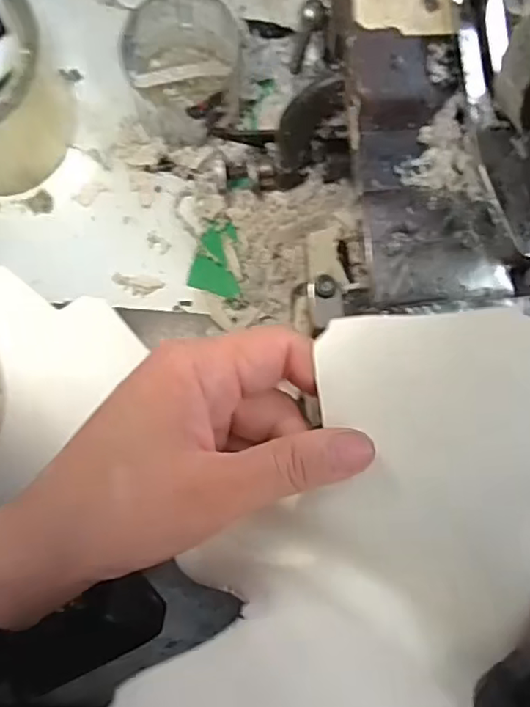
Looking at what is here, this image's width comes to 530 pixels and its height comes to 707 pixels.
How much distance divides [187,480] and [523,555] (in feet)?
0.415

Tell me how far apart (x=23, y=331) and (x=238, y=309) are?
0.433ft

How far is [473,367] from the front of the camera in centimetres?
19.6

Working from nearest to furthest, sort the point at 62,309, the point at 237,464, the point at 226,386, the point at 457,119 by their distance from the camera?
1. the point at 237,464
2. the point at 226,386
3. the point at 457,119
4. the point at 62,309

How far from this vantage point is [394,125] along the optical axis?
268 millimetres

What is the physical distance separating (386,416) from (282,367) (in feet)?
0.134

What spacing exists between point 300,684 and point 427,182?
8.12 inches

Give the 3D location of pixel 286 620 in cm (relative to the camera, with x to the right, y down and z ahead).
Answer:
(0.8, 9.2, 18.4)

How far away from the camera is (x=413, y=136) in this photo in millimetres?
267

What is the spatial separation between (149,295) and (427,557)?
0.258 m

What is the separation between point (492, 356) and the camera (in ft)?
0.636

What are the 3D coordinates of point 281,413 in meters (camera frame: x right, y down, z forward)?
(0.006, 0.023, 0.213)

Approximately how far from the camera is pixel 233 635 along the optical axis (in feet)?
0.588

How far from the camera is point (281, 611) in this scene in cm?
18.7

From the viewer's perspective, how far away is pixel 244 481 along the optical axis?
179 millimetres

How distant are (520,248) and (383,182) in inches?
2.53

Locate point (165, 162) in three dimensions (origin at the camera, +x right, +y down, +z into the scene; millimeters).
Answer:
(-63, -118, 407)

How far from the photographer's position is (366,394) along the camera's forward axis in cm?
20.1

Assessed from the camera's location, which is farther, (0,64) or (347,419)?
(0,64)

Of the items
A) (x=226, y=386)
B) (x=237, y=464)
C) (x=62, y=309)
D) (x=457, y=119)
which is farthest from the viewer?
(x=62, y=309)

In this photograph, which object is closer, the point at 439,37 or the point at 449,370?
the point at 449,370

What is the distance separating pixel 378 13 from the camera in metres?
0.276

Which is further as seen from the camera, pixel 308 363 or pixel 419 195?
pixel 419 195
